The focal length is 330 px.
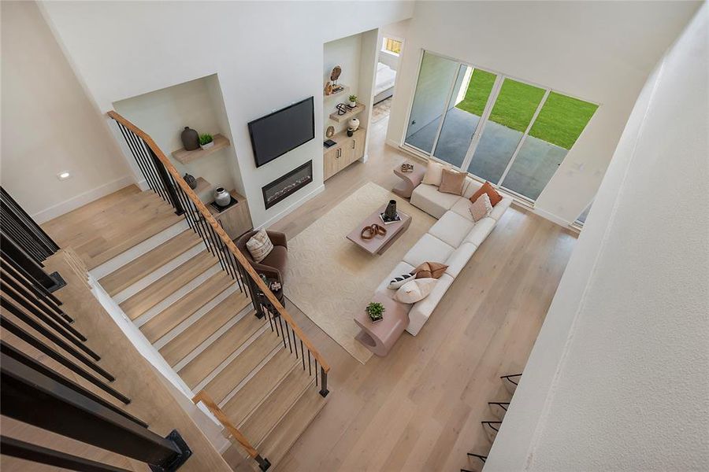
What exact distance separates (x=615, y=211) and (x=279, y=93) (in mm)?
3991

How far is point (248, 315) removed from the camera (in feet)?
11.1

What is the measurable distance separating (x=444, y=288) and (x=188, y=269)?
122 inches

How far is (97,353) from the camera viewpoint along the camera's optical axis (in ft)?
6.24

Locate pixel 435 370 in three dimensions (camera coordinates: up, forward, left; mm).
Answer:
(-1749, 4234, -1046)

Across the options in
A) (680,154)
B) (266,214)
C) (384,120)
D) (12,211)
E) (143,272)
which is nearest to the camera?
(680,154)

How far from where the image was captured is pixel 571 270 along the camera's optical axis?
2.65 metres

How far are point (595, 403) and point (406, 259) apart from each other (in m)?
4.25

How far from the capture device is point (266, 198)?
5336mm

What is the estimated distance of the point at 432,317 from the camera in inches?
187

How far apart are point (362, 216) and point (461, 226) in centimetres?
175

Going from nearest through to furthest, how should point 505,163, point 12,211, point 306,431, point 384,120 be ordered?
point 12,211 → point 306,431 → point 505,163 → point 384,120

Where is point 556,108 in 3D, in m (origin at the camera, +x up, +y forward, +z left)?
(4.01, 10.25, -6.33)

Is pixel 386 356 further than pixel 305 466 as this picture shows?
Yes

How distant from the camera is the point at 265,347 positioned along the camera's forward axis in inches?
132

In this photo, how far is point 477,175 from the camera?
691 cm

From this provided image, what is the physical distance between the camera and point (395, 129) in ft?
24.6

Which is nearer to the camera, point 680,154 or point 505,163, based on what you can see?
point 680,154

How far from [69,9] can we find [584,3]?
5735mm

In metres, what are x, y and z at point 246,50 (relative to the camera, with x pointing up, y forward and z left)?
(2.12, 3.74, 1.23)

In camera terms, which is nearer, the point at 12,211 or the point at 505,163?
the point at 12,211

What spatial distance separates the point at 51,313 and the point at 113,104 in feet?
7.84

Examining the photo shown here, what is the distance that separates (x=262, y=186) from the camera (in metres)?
5.12
